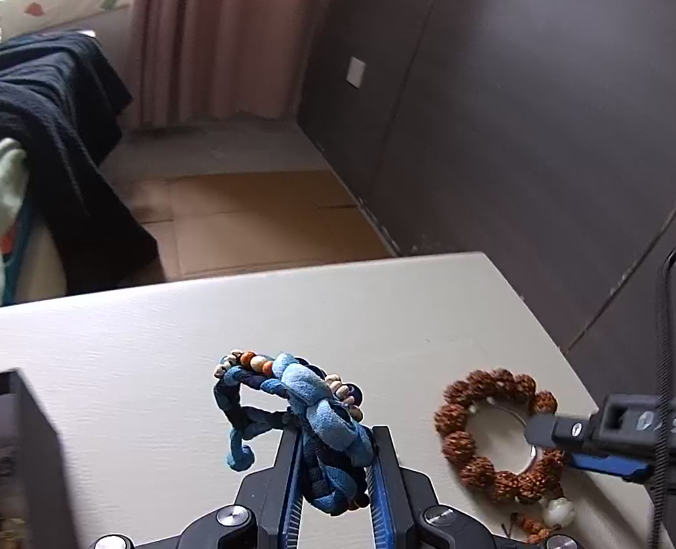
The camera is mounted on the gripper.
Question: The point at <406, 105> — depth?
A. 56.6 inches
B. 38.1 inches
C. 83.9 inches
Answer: B

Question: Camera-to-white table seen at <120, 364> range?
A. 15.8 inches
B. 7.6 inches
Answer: B

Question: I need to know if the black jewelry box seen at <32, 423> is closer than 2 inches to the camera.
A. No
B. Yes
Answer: A

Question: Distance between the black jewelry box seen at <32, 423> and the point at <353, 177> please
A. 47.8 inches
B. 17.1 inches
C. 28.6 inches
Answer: A

